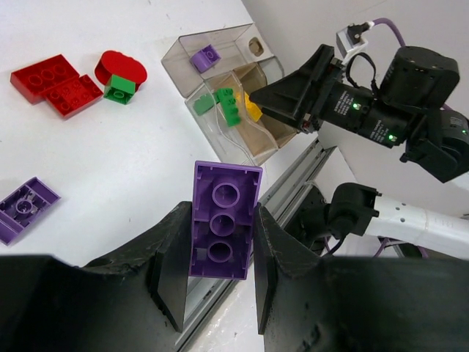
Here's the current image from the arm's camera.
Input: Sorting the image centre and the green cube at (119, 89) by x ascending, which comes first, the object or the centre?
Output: the object
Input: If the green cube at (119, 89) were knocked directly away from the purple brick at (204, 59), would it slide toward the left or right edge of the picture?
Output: left
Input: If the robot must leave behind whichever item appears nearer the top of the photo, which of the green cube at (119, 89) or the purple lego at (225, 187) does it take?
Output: the purple lego
